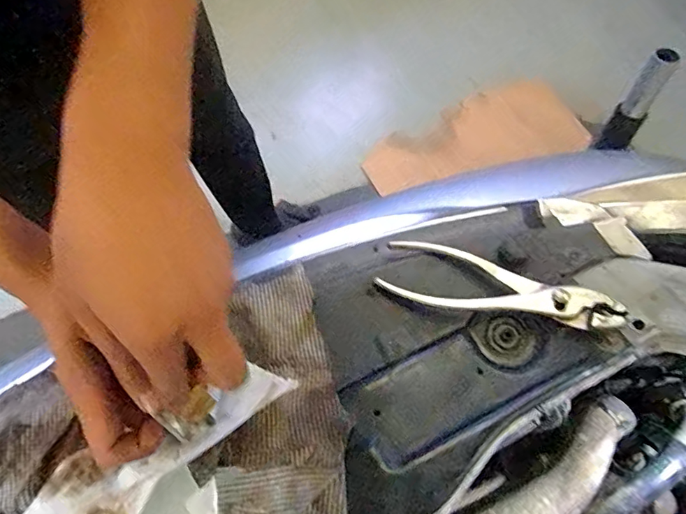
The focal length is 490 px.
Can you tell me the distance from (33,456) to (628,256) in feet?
1.681

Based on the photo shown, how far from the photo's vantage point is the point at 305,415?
0.363m

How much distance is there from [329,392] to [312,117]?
1.230 m

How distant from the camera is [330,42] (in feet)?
5.704

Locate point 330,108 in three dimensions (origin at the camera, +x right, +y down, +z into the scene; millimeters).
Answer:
(-40, -457, 1520)

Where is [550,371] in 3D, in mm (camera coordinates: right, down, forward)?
(159, 88, 380)

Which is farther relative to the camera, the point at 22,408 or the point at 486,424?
the point at 22,408

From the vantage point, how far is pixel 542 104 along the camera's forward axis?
1.380 m

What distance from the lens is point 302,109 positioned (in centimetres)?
150.2

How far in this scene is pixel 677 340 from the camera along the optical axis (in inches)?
15.60

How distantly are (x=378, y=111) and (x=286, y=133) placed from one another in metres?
0.300

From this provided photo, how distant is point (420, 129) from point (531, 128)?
305 millimetres

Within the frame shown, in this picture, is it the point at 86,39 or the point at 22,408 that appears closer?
the point at 86,39

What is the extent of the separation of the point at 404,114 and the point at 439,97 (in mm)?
121

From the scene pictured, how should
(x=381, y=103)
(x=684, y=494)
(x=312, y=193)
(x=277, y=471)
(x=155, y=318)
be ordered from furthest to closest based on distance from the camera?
(x=381, y=103) → (x=312, y=193) → (x=684, y=494) → (x=277, y=471) → (x=155, y=318)

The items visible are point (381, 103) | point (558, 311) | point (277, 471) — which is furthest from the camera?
point (381, 103)

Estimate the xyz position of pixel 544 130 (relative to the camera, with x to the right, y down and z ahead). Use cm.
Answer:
(55.0, -34.4, 134.9)

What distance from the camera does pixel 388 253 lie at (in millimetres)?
455

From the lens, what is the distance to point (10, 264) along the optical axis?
1.065 feet

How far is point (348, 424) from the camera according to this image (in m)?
0.364

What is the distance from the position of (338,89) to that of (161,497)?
1.452 meters

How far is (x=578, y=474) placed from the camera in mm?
433
